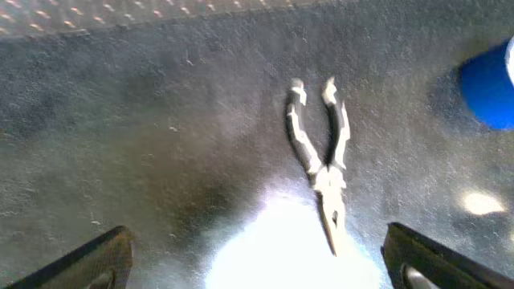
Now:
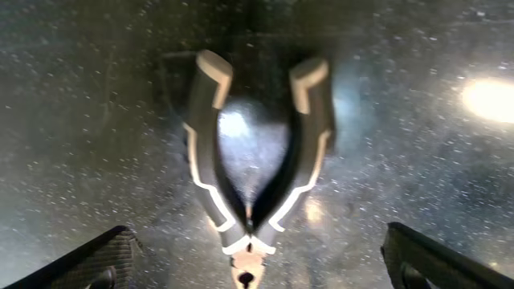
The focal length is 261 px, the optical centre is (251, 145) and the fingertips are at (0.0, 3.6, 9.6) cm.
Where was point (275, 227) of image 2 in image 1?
[339, 162]
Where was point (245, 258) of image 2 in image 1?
[329, 192]
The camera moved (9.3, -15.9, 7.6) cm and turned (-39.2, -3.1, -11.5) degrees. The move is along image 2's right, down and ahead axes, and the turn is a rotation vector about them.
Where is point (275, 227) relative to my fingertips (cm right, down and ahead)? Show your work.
Same point in image 1: (339, 162)
Lens distortion: small
Without the rotation = (339, 162) rotated by (39.2, 3.1, 11.5) degrees = (389, -15)
Shift in y = -15 - 227 = -242 px
Pixels from centre = -15 - 145 = -160 px
Depth = (focal length · move down - pixels from centre · move ahead) / shift = (261 · (-15.9) - (-160) · 7.6) / (-242) = (-4149.9 - (-1216)) / (-242) = -2933.9 / (-242) = 12.1 cm
Right of the camera = (x - centre x) · depth / focal length = (275 - 251) · 12.1 / 261 = 1.1 cm
Down from the camera = (y - centre y) · depth / focal length = (227 - 145) · 12.1 / 261 = 3.8 cm
Offset = (right, down, depth) - fingertips = (1.1, 3.8, 12.1) - (0.0, 3.6, 9.6) = (1.1, 0.2, 2.5) cm
Between the fingers? no
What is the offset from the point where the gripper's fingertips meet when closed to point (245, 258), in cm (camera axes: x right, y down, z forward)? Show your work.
Same point in image 1: (329, 192)
Lens distortion: small
Without the rotation = (329, 192) rotated by (39.2, 3.1, 11.5) degrees = (361, 21)
Shift in y = 21 - 258 = -237 px
Pixels from centre = 21 - 145 = -124 px
Depth = (focal length · move down - pixels from centre · move ahead) / shift = (261 · (-15.9) - (-124) · 7.6) / (-237) = (-4149.9 - (-942.4)) / (-237) = -3207.5 / (-237) = 13.5 cm
Right of the camera = (x - centre x) · depth / focal length = (245 - 251) · 13.5 / 261 = -0.3 cm
Down from the camera = (y - centre y) · depth / focal length = (258 - 145) · 13.5 / 261 = 5.8 cm
Offset = (right, down, depth) - fingertips = (-0.3, 5.8, 13.5) - (0.0, 3.6, 9.6) = (-0.3, 2.2, 3.9) cm
Between the fingers? no
